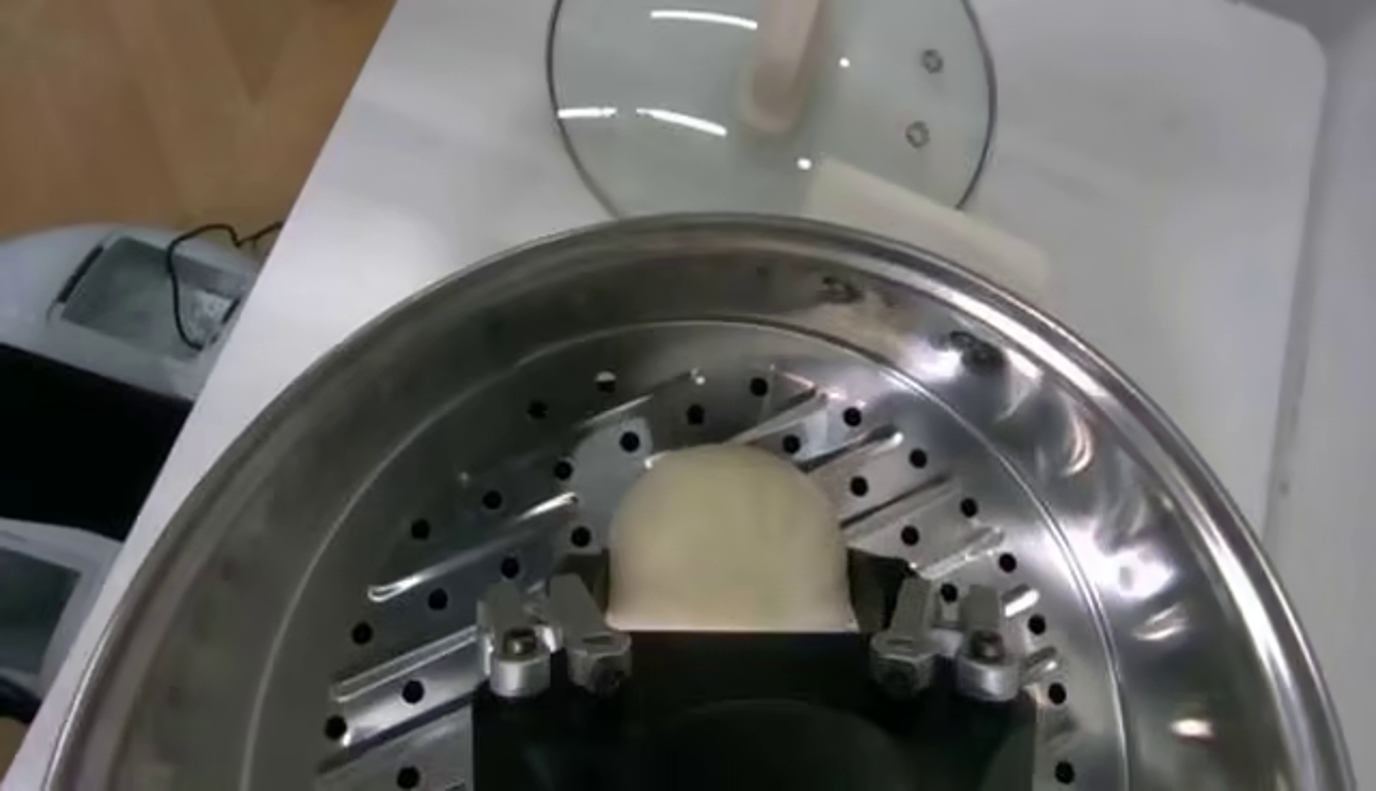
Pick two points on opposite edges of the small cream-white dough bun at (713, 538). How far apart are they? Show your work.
True span ~ 7.6 cm
Edges: (609, 538), (841, 538)
Span in pixels = 841 - 609 = 232 px
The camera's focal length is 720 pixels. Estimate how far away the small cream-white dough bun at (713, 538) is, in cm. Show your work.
Depth = focal length * true span / span in pixels = 720 * 7.6 / 232 = 23.6 cm
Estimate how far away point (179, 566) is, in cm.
16.0
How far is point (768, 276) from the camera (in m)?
0.209
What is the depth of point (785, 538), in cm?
22.6
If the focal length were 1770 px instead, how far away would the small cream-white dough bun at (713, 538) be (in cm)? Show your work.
Depth = focal length * true span / span in pixels = 1770 * 7.6 / 232 = 58.0 cm
